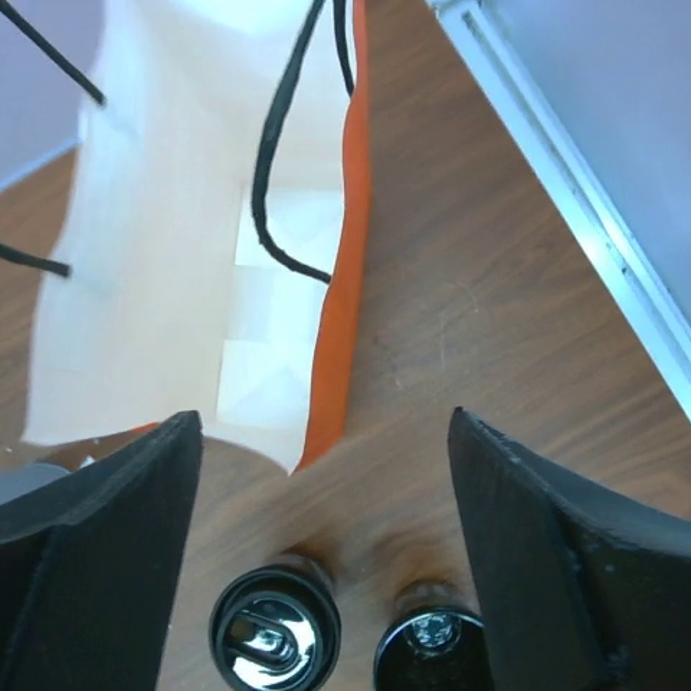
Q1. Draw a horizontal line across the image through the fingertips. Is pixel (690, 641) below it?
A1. Yes

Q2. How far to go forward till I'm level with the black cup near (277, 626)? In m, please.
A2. Approx. 0.015 m

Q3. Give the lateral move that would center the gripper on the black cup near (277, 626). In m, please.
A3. 0.031 m to the left

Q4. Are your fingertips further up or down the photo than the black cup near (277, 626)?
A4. Up

